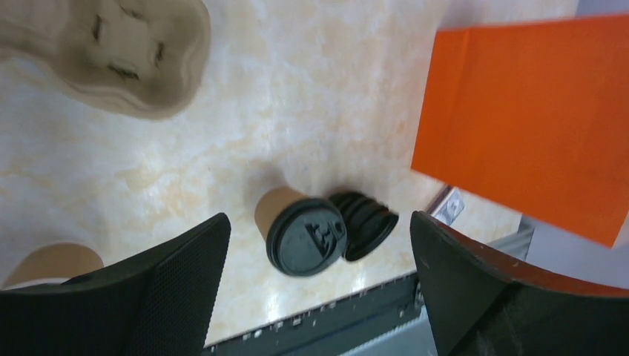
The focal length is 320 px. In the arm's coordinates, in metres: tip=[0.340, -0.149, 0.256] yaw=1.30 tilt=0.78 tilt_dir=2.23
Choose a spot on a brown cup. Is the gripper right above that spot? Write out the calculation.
Brown cup: at (278, 199)
Where the gripper would land: (208, 145)
Gap right in the picture ≈ 0.064 m
Gap up in the picture ≈ -0.062 m
Picture right, in the arm's axes = (cos(yaw), sin(yaw)) = (cos(1.30), sin(1.30)) = (0.267, 0.964)
Picture up, in the arm's axes = (-sin(yaw), cos(yaw)) = (-0.964, 0.267)
Move = gap right · picture right + gap up · picture up = 0.064 · (0.267, 0.964) + (-0.062) · (-0.964, 0.267) = (0.077, 0.045) m
Goal = tip + move = (0.340, -0.149) + (0.077, 0.045) = (0.417, -0.104) m
Length of the move = √(0.077² + 0.045²) = 0.089 m
Lined up (within 0.02 m)? 0.089 ≥ 0.02, so no
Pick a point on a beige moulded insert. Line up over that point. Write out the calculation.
Beige moulded insert: at (121, 50)
Where the gripper would land: (208, 145)
Gap right in the picture ≈ -0.069 m
Gap up in the picture ≈ 0.090 m
Picture right, in the arm's axes = (cos(yaw), sin(yaw)) = (cos(1.30), sin(1.30)) = (0.267, 0.964)
Picture up, in the arm's axes = (-sin(yaw), cos(yaw)) = (-0.964, 0.267)
Move = gap right · picture right + gap up · picture up = -0.069 · (0.267, 0.964) + 0.090 · (-0.964, 0.267) = (-0.105, -0.042) m
Goal = tip + move = (0.340, -0.149) + (-0.105, -0.042) = (0.235, -0.191) m
Length of the move = √((-0.105)² + (-0.042)²) = 0.113 m
Already lined up (within 0.02 m)? 0.113 ≥ 0.02, so no
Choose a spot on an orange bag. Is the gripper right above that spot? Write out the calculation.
Orange bag: at (523, 135)
Where the gripper would land: (208, 145)
Gap right in the picture ≈ 0.314 m
Gap up in the picture ≈ 0.008 m
Picture right, in the arm's axes = (cos(yaw), sin(yaw)) = (cos(1.30), sin(1.30)) = (0.267, 0.964)
Picture up, in the arm's axes = (-sin(yaw), cos(yaw)) = (-0.964, 0.267)
Move = gap right · picture right + gap up · picture up = 0.314 · (0.267, 0.964) + 0.008 · (-0.964, 0.267) = (0.076, 0.305) m
Goal = tip + move = (0.340, -0.149) + (0.076, 0.305) = (0.416, 0.156) m
Length of the move = √(0.076² + 0.305²) = 0.314 m
Lined up (within 0.02 m)? 0.314 ≥ 0.02, so no
